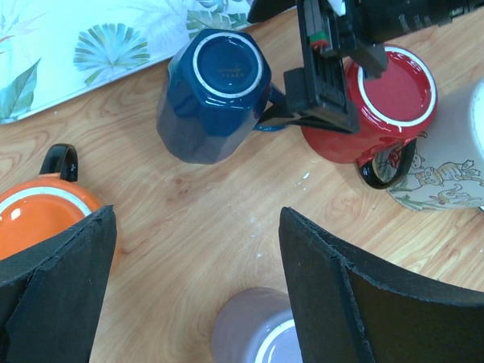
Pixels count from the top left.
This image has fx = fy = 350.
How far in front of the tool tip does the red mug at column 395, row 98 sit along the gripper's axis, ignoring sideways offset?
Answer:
13.9 centimetres
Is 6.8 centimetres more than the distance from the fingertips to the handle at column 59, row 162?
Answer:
no
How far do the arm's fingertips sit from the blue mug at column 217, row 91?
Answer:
9.8 centimetres
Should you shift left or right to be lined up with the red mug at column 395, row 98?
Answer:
right
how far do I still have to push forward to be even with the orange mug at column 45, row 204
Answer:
4.0 centimetres
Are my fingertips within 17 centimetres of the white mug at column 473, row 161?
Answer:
no
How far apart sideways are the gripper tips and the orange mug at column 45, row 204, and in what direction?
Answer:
left 9.5 centimetres
